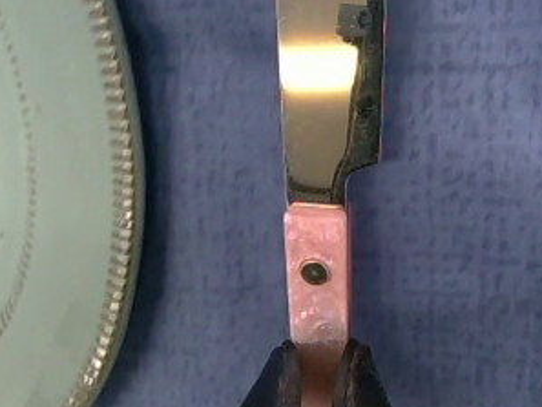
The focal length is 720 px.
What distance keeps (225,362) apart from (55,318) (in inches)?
1.60

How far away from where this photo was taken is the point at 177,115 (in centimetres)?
15.7

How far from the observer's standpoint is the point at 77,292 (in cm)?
16.8

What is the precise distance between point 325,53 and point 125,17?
5.0 centimetres

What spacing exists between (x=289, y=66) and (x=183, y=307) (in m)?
0.069

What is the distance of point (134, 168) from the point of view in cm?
15.5

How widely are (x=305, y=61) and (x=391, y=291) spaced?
0.182 ft

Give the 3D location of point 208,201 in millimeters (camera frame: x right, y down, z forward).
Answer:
(-13, 0, 161)

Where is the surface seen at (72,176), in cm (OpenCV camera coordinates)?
(-4.3, -0.6, 16.2)

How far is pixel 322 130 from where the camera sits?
0.419 feet

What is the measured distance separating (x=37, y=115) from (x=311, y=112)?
0.067m

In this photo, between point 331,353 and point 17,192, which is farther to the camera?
point 17,192

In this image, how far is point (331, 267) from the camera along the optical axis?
0.435 ft

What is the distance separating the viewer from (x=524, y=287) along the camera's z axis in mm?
146

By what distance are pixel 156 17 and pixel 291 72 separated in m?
0.040

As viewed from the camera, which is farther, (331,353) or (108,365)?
(108,365)

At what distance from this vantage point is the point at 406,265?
0.498 ft

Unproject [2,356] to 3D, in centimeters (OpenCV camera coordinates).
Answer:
(-6.5, 3.8, 18.2)

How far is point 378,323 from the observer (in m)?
0.157

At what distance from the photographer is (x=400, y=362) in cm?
15.8
